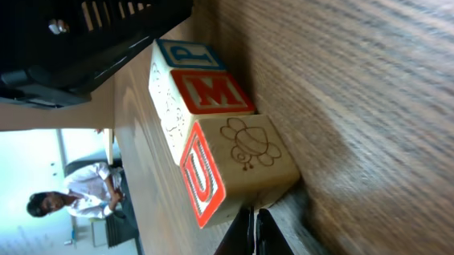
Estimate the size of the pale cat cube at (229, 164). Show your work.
Real size ≈ 4.1 cm
Opposite edges: (184, 180), (285, 146)
Size in pixels = √((285 − 184)² + (180 − 146)²) = 107 px
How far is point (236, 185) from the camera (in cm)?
8.0
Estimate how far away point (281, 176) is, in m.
0.088
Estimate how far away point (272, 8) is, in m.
0.097
